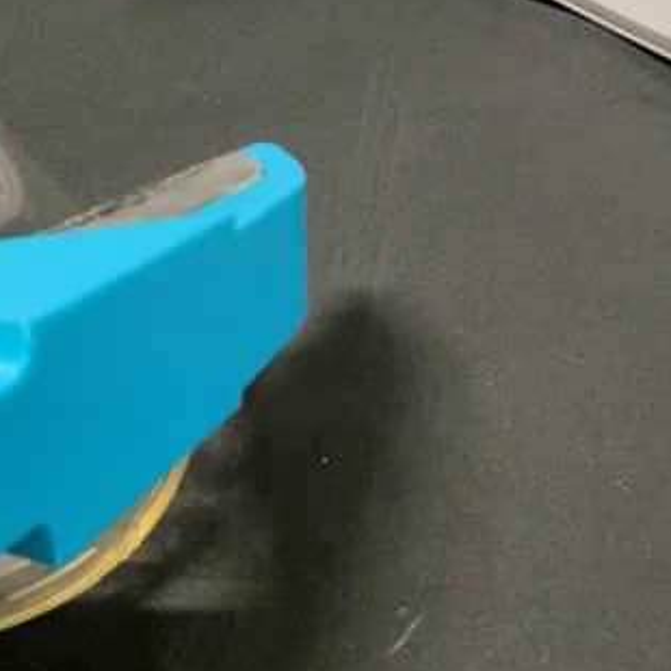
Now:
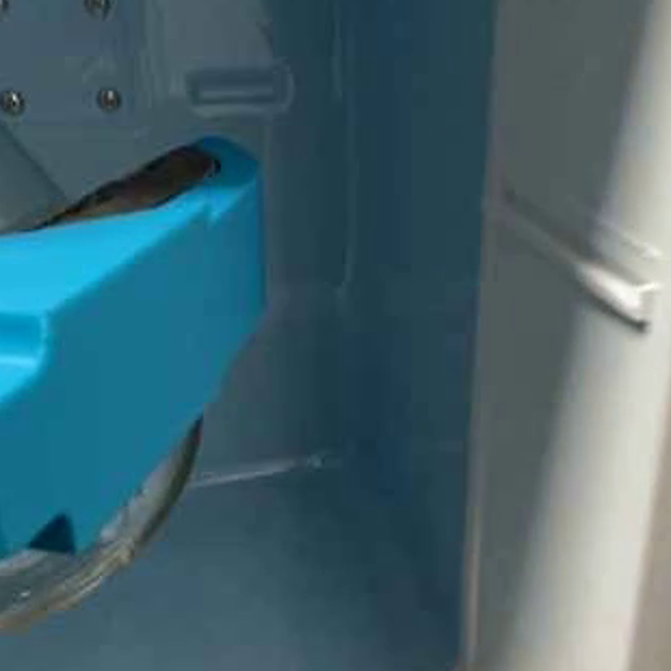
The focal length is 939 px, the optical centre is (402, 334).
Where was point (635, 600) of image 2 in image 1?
out of view
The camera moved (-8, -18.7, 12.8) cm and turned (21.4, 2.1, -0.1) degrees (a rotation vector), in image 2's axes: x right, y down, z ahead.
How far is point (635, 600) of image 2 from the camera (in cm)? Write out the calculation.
Same point in image 1: out of view, so can't triangulate
Depth ≈ 19.0 cm
